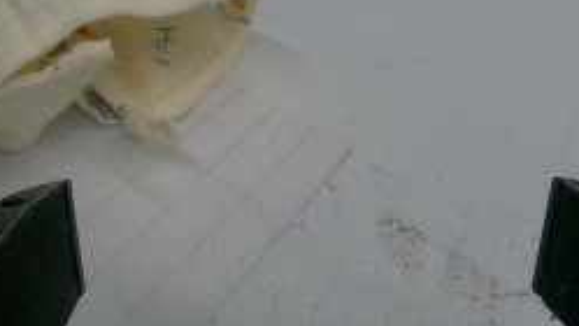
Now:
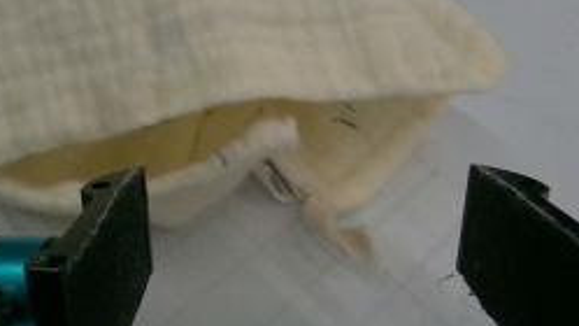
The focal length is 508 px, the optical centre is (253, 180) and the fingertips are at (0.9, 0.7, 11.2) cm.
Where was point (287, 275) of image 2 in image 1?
[113, 175]
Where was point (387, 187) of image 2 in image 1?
[198, 105]
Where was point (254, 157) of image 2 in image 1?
[80, 63]
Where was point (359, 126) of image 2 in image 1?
[171, 63]
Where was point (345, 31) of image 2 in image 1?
out of view
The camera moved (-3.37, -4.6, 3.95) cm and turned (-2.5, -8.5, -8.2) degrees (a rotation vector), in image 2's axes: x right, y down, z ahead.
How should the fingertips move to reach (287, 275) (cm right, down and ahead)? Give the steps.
Same point in image 1: (113, 175)
Lens distortion: small
Corrected for the turn = (113, 175) rotated by (2.5, 8.5, 8.2) degrees = (195, 139)
Shift in y = 139 - 275 = -136 px
Pixels from centre = 139 - 180 = -41 px
Depth = (focal length * move down - pixels from centre * move ahead) / shift = (508 * (-4.6) - (-41) * 3.95) / (-136) = (-2336.8 - (-161.95)) / (-136) = -2174.85 / (-136) = 16.0 cm
Right of the camera = (x - centre x) * depth / focal length = (287 - 253) * 16.0 / 508 = 1.1 cm
Down from the camera = (y - centre y) * depth / focal length = (275 - 180) * 16.0 / 508 = 3.0 cm
From the fingertips = (right, down, depth) - fingertips = (1.1, 3.0, 16.0) - (0.9, 0.7, 11.2) = (0.2, 2.3, 4.8) cm
Between the fingers? no
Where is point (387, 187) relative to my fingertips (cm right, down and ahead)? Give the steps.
Same point in image 1: (198, 105)
Lens distortion: small
Corrected for the turn = (198, 105) rotated by (2.5, 8.5, 8.2) degrees = (286, 81)
Shift in y = 81 - 187 = -106 px
Pixels from centre = 81 - 180 = -99 px
Depth = (focal length * move down - pixels from centre * move ahead) / shift = (508 * (-4.6) - (-99) * 3.95) / (-106) = (-2336.8 - (-391.05)) / (-106) = -1945.75 / (-106) = 18.4 cm
Right of the camera = (x - centre x) * depth / focal length = (387 - 253) * 18.4 / 508 = 4.9 cm
Down from the camera = (y - centre y) * depth / focal length = (187 - 180) * 18.4 / 508 = 0.3 cm
From the fingertips = (right, down, depth) - fingertips = (4.9, 0.3, 18.4) - (0.9, 0.7, 11.2) = (4.0, -0.4, 7.2) cm
Between the fingers? no
